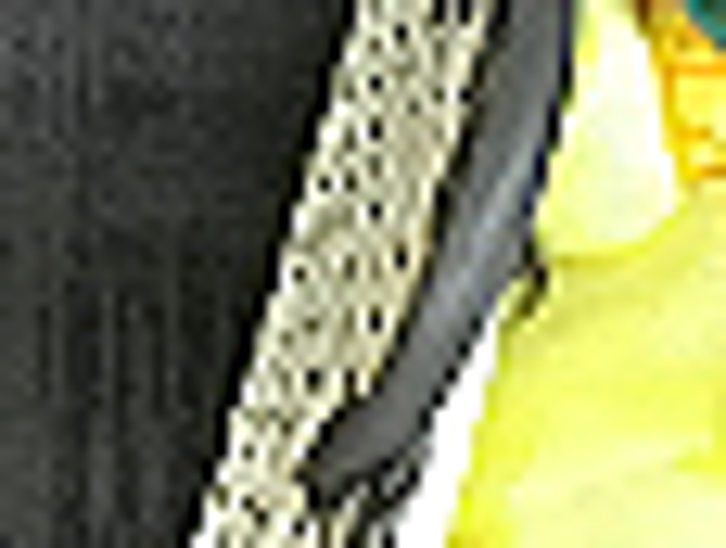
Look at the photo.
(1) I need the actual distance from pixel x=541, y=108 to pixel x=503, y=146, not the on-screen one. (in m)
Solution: Between pixel x=541, y=108 and pixel x=503, y=146, the distance is 0.01 meters.
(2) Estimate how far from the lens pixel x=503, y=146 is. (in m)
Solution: Seen from the camera, pixel x=503, y=146 lies at a depth of 0.21 meters.
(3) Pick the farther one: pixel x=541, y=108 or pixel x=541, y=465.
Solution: Between pixel x=541, y=465 and pixel x=541, y=108, the one that lies farther from the camera is pixel x=541, y=465.
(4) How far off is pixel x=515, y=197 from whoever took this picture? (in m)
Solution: The z-distance from the camera to pixel x=515, y=197 is 0.21 meters.
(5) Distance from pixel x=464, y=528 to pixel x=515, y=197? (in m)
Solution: The direct distance between pixel x=515, y=197 and pixel x=464, y=528 works out to 0.13 meters.
